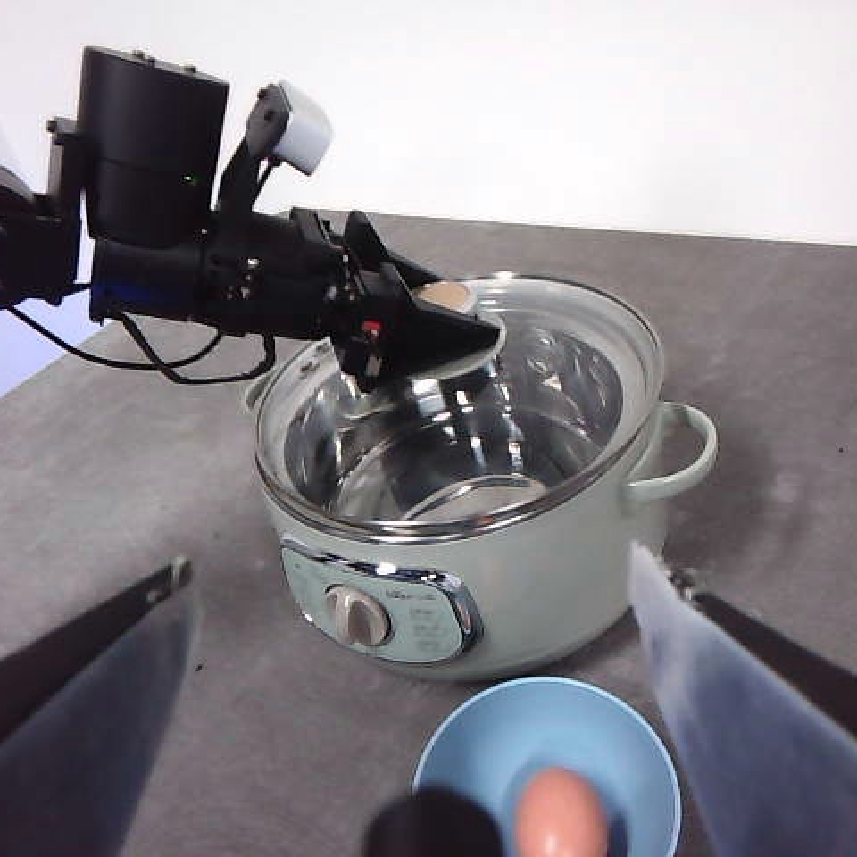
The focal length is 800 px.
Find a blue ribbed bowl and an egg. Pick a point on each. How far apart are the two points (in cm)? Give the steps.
Blue ribbed bowl: pixel (622, 752), depth: about 39.5 cm
Egg: pixel (559, 813), depth: about 36.9 cm
Offset in the image plane: about 3.9 cm
Depth offset = 39.5 - 36.9 = 2.6 cm
Distance = sqrt(offset in the image plane^2 + depth offset^2) = sqrt(3.9^2 + 2.6^2) = 4.7 cm
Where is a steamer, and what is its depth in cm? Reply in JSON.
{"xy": [550, 572], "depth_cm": 41.0}
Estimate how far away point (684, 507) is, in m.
0.550
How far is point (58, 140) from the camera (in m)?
0.335
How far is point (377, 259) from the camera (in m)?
0.419
